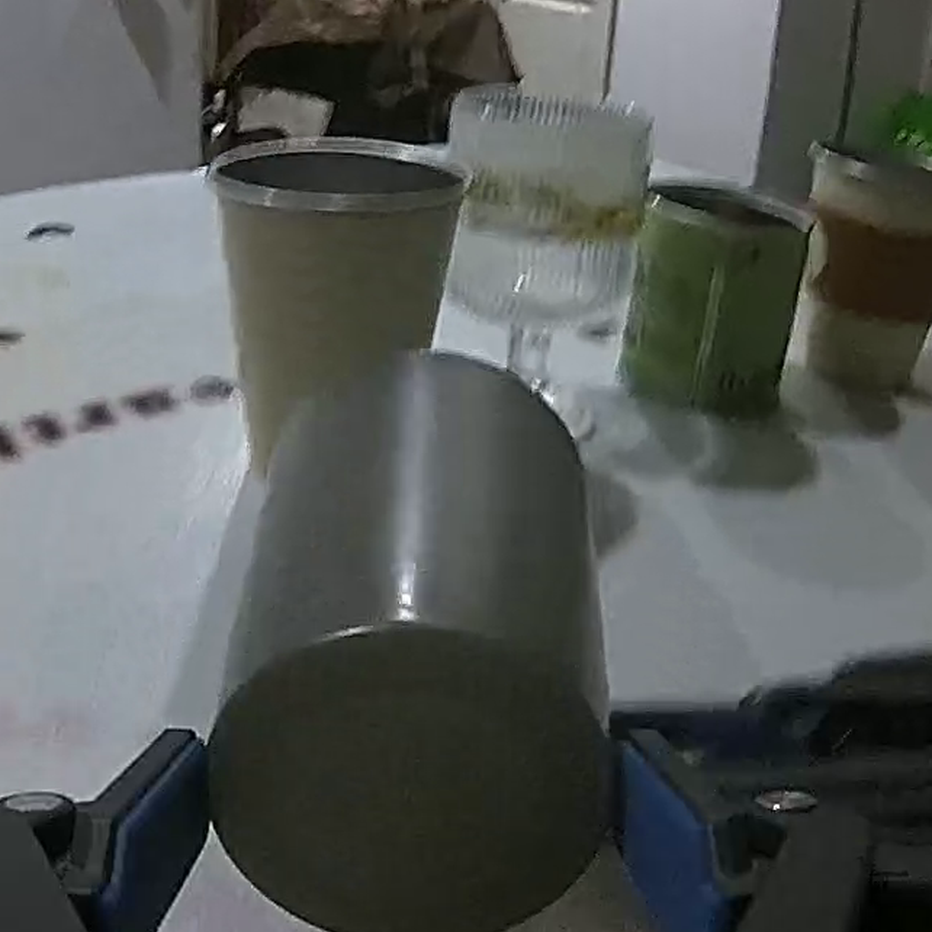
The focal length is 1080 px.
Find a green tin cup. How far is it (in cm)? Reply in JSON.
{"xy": [716, 298], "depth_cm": 40.6}
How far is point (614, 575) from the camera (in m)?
0.327
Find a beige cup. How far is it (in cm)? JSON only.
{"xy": [337, 231], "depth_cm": 30.1}
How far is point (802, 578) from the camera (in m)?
0.332
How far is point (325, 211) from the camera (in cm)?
29.6
